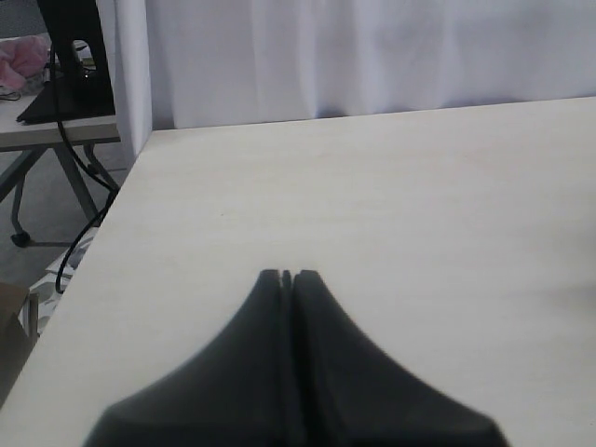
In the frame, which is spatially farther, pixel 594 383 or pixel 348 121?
pixel 348 121

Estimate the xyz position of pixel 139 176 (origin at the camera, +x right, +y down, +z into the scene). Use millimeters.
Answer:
(-199, -34, 583)

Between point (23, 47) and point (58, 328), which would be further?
point (23, 47)

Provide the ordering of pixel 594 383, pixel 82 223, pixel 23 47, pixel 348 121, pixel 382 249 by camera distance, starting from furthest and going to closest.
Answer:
pixel 82 223
pixel 23 47
pixel 348 121
pixel 382 249
pixel 594 383

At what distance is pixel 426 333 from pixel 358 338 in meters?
0.284

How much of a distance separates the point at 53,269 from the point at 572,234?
1182 millimetres

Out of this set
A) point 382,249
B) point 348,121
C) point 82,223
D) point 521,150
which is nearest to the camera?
point 382,249

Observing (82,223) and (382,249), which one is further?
(82,223)

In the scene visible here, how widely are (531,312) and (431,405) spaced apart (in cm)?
34.3

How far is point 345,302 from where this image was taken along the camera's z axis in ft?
1.244

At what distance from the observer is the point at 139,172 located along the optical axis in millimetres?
592

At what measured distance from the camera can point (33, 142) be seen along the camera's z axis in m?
0.744

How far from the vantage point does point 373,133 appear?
64.7cm

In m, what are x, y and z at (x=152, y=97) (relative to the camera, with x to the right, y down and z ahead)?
(-0.209, -0.153, 0.669)

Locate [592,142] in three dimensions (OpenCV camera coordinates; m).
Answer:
(0.372, -0.075, 0.582)

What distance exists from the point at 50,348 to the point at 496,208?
1.408 ft

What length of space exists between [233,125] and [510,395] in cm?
52.5

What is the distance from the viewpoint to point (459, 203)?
48.8 cm

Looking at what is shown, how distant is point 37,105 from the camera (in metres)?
0.796

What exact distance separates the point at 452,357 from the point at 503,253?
133 mm

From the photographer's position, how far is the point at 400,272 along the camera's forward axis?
405 millimetres

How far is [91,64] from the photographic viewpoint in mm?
798

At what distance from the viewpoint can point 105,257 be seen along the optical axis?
0.451m
